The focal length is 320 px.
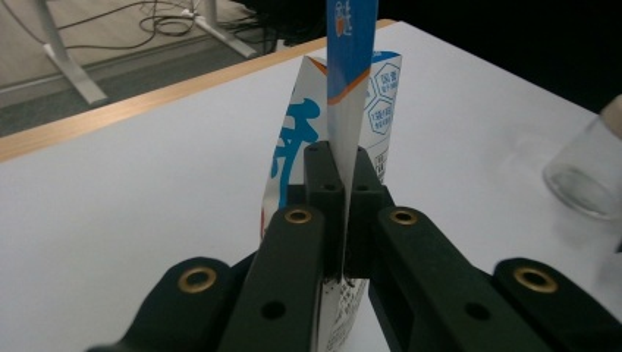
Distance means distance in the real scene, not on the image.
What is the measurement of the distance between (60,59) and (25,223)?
4.968 ft

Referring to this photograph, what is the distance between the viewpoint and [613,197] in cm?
27.9

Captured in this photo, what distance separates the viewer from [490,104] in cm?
41.9

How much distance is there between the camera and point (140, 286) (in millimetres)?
189

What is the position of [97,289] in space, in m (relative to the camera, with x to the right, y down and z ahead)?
(-0.124, 0.066, 0.184)

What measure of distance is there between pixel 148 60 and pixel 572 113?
5.374 ft

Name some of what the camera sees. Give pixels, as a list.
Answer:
- glass [587, 172]
- carton [349, 96]

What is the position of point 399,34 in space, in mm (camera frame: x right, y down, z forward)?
(147, -236, 527)

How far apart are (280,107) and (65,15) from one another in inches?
77.81

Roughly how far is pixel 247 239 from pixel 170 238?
50mm

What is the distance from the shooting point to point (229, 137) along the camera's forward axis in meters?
0.291

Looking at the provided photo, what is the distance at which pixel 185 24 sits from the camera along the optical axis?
182.5 centimetres

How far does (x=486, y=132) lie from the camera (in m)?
0.372

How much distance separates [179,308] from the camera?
2.12 inches

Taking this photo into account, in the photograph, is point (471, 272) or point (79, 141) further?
point (79, 141)

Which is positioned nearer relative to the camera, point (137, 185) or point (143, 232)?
point (143, 232)

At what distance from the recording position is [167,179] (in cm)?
24.6

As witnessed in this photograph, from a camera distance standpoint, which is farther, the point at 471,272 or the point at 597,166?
the point at 597,166
